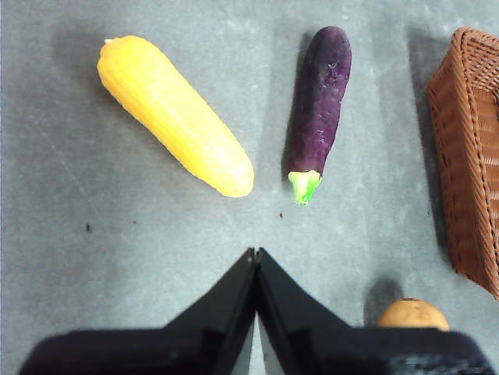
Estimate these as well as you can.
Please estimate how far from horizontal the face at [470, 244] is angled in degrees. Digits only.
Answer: 61
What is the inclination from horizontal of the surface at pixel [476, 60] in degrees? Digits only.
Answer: 58
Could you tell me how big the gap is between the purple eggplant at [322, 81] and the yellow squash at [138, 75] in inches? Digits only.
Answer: 1.6
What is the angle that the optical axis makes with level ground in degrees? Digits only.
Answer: 60
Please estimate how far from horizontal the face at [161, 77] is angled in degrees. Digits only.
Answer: 5
